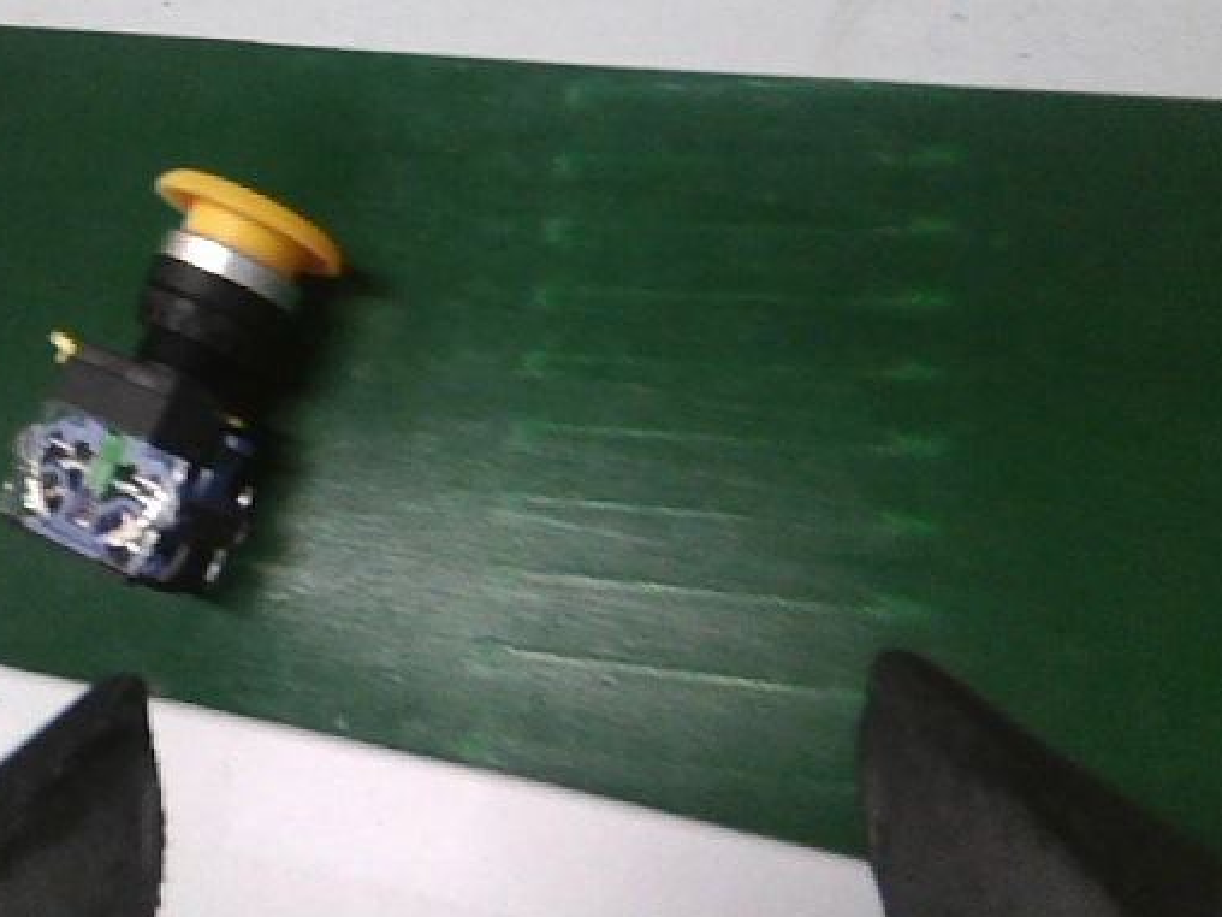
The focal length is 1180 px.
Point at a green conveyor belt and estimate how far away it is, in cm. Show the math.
Location: (713, 388)
Opposite edges: (487, 764), (530, 65)
Span in the image = √((530 - 487)² + (764 - 65)²) = 700 px
Real span ≈ 14.8 cm
Distance = focal length × real span / span in the image = 1180 × 14.8 / 700 = 24.9 cm
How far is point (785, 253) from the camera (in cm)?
23.7
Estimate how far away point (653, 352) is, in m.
0.238
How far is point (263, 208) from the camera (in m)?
0.226
